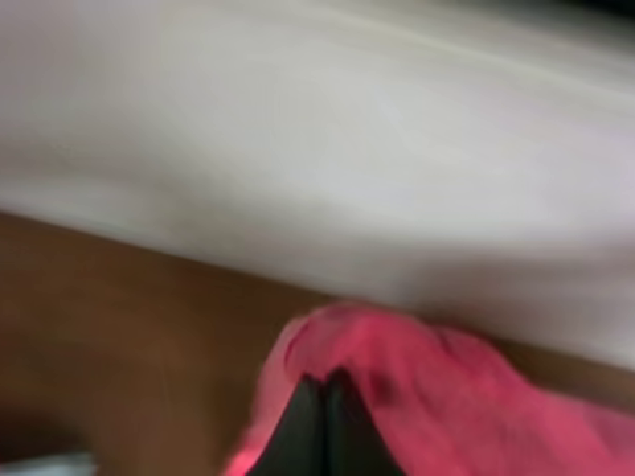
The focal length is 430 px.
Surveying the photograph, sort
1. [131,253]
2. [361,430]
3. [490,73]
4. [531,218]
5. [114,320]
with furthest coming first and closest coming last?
[131,253] → [114,320] → [531,218] → [490,73] → [361,430]

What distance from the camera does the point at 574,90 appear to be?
31.6 centimetres

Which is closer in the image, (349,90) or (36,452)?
(349,90)

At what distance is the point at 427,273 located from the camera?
0.529 meters

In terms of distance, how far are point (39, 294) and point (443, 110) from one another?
512 mm

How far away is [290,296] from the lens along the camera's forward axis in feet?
1.925

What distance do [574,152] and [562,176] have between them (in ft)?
0.088

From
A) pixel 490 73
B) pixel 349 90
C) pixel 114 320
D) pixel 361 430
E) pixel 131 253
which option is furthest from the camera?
pixel 131 253

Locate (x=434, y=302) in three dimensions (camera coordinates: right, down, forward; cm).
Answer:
(15.9, 8.7, 57.6)

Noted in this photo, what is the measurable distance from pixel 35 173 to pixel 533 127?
1.793ft

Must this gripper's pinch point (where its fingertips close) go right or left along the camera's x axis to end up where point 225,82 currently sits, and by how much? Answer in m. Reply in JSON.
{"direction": "left", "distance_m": 0.081}

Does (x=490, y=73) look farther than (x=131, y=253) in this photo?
No

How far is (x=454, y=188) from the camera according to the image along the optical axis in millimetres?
414

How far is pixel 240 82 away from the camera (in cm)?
37.1

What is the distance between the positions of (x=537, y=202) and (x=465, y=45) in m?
0.180

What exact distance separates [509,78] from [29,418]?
22.06 inches

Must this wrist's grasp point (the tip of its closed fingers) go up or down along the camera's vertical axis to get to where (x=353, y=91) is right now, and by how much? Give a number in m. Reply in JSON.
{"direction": "up", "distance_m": 0.155}

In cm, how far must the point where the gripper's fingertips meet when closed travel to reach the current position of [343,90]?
30.6

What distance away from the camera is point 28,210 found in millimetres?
585

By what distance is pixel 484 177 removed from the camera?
39.8 cm

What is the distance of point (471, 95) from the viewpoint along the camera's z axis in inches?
13.26

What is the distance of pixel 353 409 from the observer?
73 millimetres

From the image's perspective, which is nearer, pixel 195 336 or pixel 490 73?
pixel 490 73

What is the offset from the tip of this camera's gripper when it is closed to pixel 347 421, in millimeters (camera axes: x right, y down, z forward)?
(3, -5, -27)

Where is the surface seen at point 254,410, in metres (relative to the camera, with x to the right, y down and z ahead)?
(-0.072, 0.198, 0.494)

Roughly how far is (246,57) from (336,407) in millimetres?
335

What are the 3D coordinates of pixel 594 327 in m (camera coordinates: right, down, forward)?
(0.368, 0.119, 0.553)
